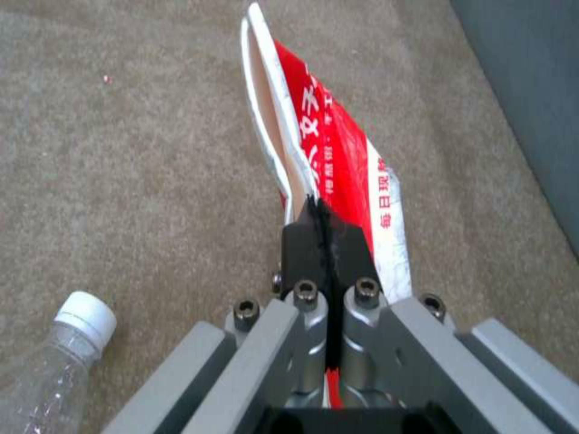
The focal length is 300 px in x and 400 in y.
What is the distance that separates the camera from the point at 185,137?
12.31 inches

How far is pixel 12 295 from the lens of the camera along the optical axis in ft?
0.691

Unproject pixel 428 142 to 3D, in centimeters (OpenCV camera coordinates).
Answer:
(17.7, -7.1, 37.6)

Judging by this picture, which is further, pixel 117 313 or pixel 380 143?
pixel 380 143

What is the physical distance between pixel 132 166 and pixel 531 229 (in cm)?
43.0

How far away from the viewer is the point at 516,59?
41.5cm

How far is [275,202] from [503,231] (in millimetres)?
252

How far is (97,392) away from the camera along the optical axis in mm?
192

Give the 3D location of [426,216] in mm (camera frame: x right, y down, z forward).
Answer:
(146, -1, 314)

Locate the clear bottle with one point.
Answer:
(55,362)

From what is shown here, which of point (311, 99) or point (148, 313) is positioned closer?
point (311, 99)

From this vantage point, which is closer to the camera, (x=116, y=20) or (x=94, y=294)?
(x=94, y=294)

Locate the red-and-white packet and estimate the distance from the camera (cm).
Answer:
(338,150), 14.9 cm

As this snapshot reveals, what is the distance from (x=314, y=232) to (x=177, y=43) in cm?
36.5

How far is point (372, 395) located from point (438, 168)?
1.031ft

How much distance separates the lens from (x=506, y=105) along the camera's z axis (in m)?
0.432

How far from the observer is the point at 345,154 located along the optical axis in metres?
0.149

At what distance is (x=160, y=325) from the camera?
0.716 ft

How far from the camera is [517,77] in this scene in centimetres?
41.1
